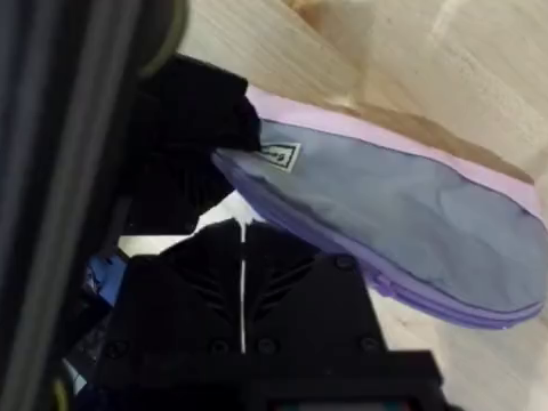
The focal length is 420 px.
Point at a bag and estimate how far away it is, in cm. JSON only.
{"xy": [388, 201], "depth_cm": 22.2}
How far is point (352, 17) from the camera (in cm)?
25.0
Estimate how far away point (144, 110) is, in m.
0.155
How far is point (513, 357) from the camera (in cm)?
30.1
